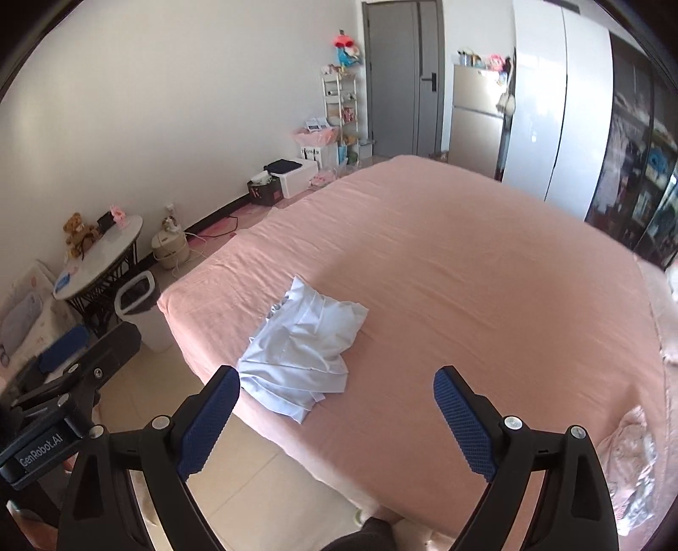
Q: Please tell me the depth of the spot at (487, 198) as seen from the camera.
A: 93.1 cm
Q: Give an estimate of the distance between the spot at (262, 309) and the spot at (457, 250).
A: 54.5 cm
Q: From where this photo was taken, how far away is the spot at (539, 153)?
A: 123.5 cm
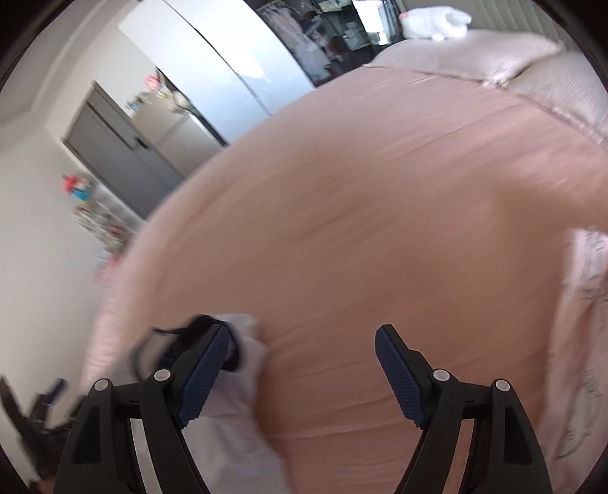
Q: Please tell me the depth of the spot at (144, 170) as seen from the camera.
A: 192.5 cm
Q: Give an estimate of the distance between the spot at (190, 88) and the spot at (498, 266).
A: 186.1 cm
Q: From where this photo was taken, how far away is the spot at (498, 266)?
A: 13.5 cm
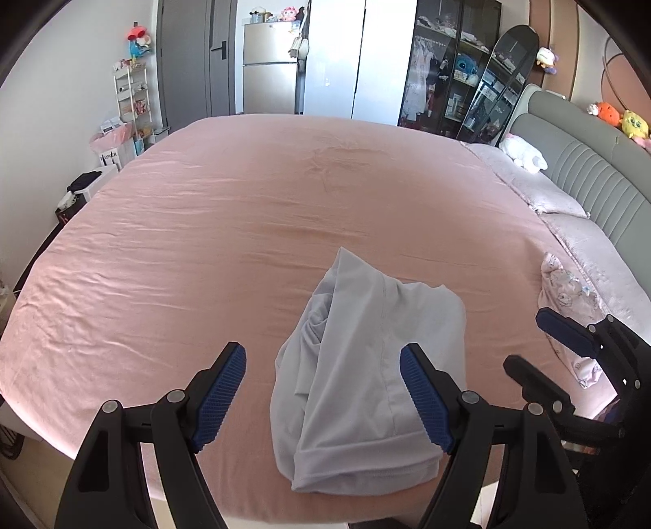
Q: Please tell me the depth of the spot at (253, 100) as seen from the camera.
A: 160.6 cm
Q: Give an estimate of the distance between the spot at (345, 401) and the spot at (253, 100).
A: 217.6 cm
Q: From where this photo was taken, how far away is the spot at (345, 401)?
A: 18.0 cm
